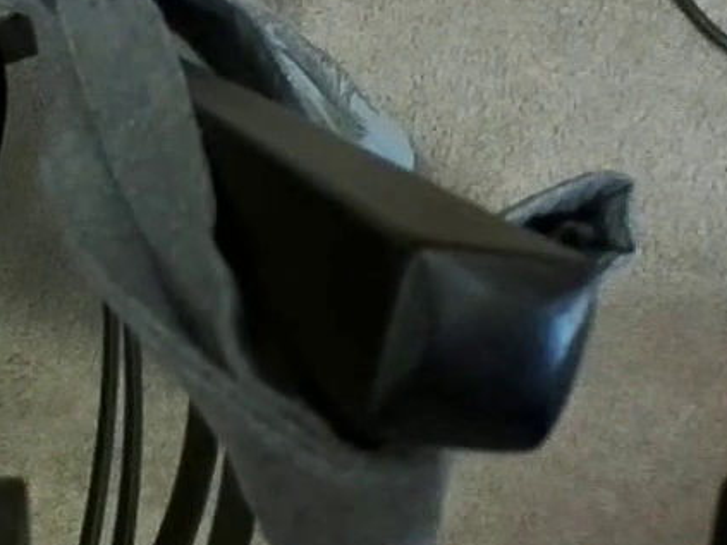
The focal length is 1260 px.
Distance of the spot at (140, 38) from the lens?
29.2 centimetres

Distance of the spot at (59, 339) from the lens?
105.0 centimetres

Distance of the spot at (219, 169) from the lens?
22.7 centimetres

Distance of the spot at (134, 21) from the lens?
30.1 centimetres

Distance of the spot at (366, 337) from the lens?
15.8 centimetres

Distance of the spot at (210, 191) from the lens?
22.6 centimetres

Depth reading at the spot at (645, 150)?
108.1 centimetres

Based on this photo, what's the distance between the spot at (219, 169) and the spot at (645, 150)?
89.2 centimetres

